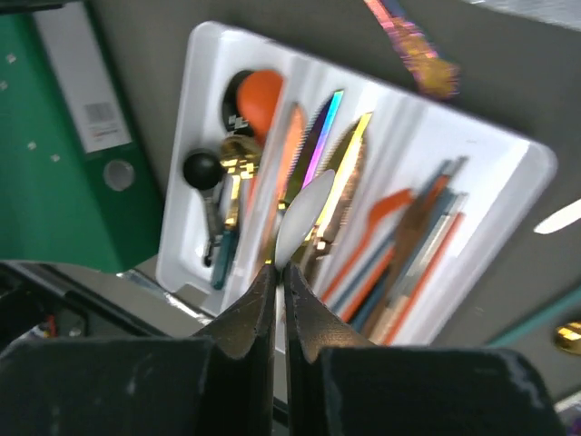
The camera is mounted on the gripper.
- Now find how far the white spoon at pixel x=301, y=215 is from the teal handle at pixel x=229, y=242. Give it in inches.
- approx. 9.0 inches
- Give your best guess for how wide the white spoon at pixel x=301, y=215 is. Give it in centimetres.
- approx. 1.2 centimetres
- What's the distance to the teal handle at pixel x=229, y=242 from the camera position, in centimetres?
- approx. 35.8 centimetres
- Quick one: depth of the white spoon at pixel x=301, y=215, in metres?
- approx. 0.141 metres
